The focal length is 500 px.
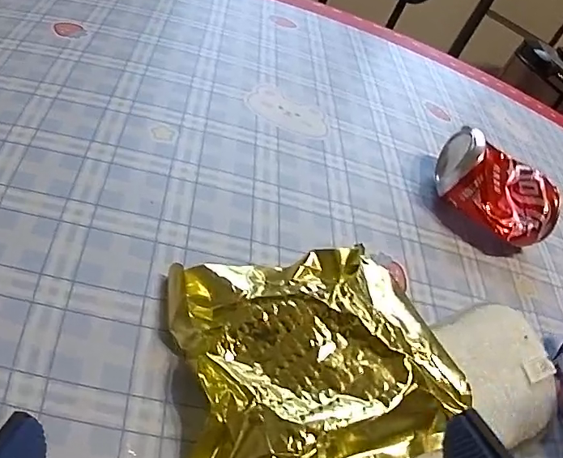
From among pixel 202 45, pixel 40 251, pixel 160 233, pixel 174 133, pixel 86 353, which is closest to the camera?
pixel 86 353

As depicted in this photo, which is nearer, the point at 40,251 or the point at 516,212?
the point at 40,251

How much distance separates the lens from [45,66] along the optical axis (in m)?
0.313

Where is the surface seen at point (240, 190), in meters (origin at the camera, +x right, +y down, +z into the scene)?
(-0.024, -0.023, 0.296)

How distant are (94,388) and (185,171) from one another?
0.145 metres

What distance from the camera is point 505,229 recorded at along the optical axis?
34.2 cm

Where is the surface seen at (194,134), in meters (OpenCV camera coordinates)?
(-0.055, -0.061, 0.316)

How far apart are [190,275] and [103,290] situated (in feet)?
0.137

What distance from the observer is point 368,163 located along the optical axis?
368mm

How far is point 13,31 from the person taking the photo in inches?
12.98

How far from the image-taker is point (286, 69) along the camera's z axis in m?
0.418

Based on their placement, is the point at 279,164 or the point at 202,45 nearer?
the point at 279,164

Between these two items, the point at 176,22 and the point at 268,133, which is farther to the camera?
the point at 176,22

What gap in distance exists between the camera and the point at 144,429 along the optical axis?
0.607 feet

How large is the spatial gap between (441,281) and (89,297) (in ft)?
0.702

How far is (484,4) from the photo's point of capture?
1.378m

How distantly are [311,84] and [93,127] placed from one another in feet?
0.652

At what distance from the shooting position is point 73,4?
382mm

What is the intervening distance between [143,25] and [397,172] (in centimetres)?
24.1

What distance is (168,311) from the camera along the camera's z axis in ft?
0.742

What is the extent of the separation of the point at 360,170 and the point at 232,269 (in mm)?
156

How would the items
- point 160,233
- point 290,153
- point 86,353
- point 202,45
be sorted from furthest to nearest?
point 202,45
point 290,153
point 160,233
point 86,353

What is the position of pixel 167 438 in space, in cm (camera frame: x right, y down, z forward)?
(-4.6, 8.4, 18.6)
